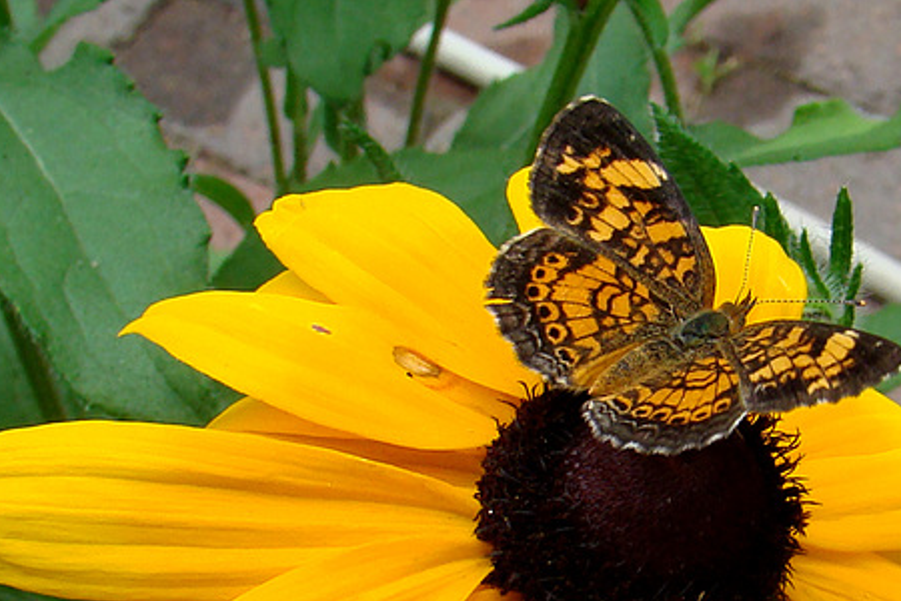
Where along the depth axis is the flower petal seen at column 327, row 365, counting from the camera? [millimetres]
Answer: 145 millimetres, roughly.
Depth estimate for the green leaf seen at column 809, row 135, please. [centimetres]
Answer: About 20.1 centimetres from the camera.
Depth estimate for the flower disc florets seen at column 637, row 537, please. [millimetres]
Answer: That's 141 millimetres.
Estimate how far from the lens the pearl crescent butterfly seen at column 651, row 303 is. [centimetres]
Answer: Depth: 15.8 centimetres.
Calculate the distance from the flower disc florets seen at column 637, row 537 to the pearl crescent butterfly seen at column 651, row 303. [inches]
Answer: The distance is about 0.9 inches.
